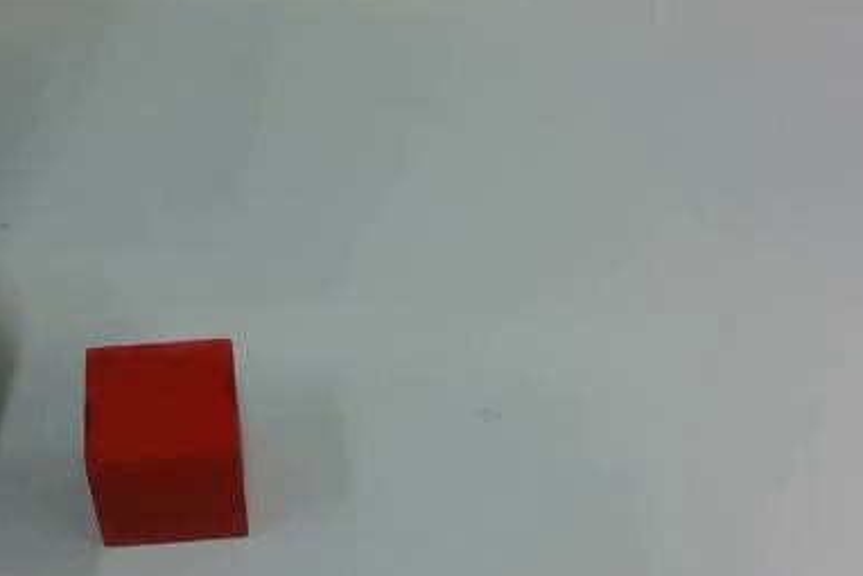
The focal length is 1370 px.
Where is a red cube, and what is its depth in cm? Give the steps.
Location: (161, 423)
Opposite edges: (155, 343), (170, 541)
Size in the image = sqrt((170 - 155)^2 + (541 - 343)^2) = 199 px
Actual size: about 6.7 cm
Depth = focal length * actual size / size in the image = 1370 * 6.7 / 199 = 46.1 cm
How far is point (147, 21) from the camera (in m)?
0.66
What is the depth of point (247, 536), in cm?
46.7
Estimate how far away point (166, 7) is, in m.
0.67
